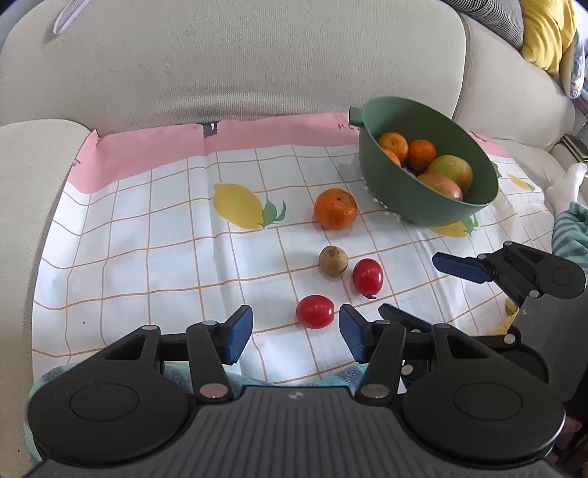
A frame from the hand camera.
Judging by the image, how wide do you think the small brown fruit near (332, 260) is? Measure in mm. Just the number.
28
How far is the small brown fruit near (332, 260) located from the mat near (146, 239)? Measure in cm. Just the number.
18.8
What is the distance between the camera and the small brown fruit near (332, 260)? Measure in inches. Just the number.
9.9
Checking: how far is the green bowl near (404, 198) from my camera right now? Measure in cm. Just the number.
26.8
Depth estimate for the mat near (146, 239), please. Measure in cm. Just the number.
25.1
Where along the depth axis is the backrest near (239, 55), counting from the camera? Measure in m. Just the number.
0.335
